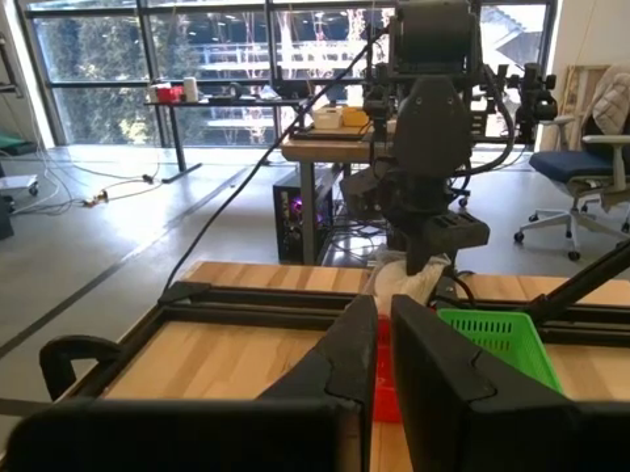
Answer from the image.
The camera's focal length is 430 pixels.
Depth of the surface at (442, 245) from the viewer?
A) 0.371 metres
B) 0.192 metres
A
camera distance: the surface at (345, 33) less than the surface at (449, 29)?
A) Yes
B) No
B
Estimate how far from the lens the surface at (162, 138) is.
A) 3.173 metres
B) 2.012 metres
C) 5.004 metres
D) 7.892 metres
C
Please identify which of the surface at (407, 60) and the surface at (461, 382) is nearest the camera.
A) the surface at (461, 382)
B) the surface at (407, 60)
A
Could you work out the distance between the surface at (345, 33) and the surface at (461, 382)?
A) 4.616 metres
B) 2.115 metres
A
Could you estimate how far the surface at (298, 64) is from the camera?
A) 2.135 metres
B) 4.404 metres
B
